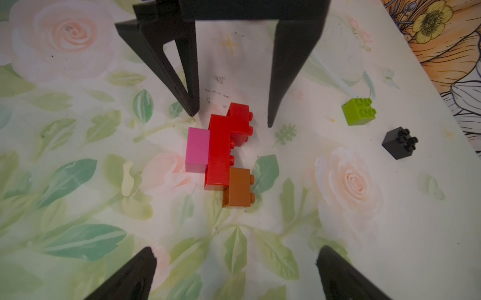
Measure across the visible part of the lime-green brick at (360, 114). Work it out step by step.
Physical size ≈ 3.7 cm
Opposite edges: (355, 98), (364, 124)
Size in pixels = √((364 - 355)² + (124 - 98)²) = 28 px
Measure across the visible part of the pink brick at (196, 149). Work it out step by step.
Physical size ≈ 1.8 cm
Opposite edges: (186, 149), (208, 151)
Size in pixels = √((208 - 186)² + (151 - 149)²) = 22 px
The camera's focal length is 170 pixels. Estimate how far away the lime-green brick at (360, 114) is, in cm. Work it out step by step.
Depth = focal length · physical size / size in pixels = 170 · 3.7 / 28 = 22.5 cm
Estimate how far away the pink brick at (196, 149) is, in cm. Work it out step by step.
Depth = focal length · physical size / size in pixels = 170 · 1.8 / 22 = 13.9 cm
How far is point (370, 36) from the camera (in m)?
0.34
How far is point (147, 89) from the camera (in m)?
0.18
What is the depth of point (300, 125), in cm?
22.4
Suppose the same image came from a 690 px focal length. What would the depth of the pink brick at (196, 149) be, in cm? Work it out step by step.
Depth = focal length · physical size / size in pixels = 690 · 1.8 / 22 = 56.5 cm
